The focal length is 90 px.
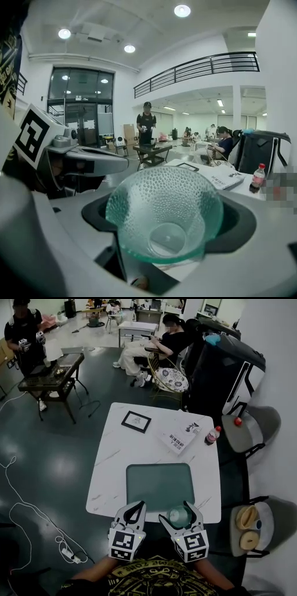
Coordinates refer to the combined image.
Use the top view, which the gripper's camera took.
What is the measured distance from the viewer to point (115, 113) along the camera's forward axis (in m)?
4.860

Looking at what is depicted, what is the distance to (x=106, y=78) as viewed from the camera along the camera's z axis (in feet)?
13.853

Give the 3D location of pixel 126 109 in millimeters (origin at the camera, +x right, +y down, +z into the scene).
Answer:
(-1395, -2372, 5194)

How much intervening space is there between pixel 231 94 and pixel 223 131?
261.3 centimetres

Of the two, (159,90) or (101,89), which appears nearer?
(159,90)

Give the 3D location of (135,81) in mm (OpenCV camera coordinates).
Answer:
(-1008, -4448, 4997)

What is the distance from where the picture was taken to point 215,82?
5.799 ft

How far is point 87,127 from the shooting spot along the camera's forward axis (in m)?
4.307

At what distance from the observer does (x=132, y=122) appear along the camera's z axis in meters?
5.587

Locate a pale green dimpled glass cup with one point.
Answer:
(164,215)

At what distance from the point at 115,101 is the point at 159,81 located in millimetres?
2731

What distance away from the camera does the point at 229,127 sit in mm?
4239

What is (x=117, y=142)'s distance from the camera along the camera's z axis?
3128mm

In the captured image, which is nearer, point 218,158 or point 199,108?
point 218,158

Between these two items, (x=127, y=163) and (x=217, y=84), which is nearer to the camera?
(x=127, y=163)

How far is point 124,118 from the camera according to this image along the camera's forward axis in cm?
521.7

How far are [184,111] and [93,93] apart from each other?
5878 mm

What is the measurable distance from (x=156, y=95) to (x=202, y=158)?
3.548 metres
